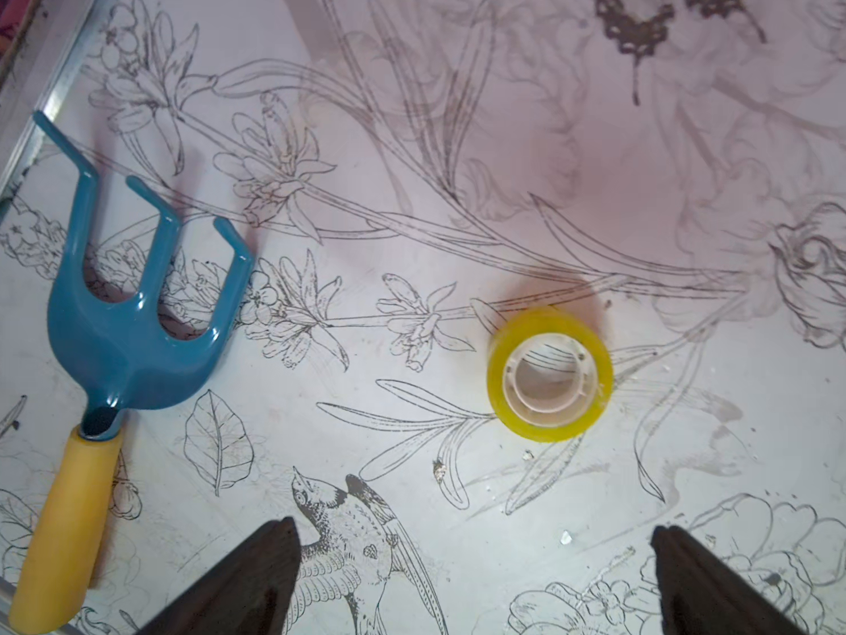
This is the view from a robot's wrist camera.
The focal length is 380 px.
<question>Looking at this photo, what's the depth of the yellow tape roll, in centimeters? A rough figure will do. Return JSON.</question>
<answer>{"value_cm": 14}</answer>
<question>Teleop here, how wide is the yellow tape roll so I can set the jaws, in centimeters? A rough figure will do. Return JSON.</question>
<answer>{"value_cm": 5}</answer>
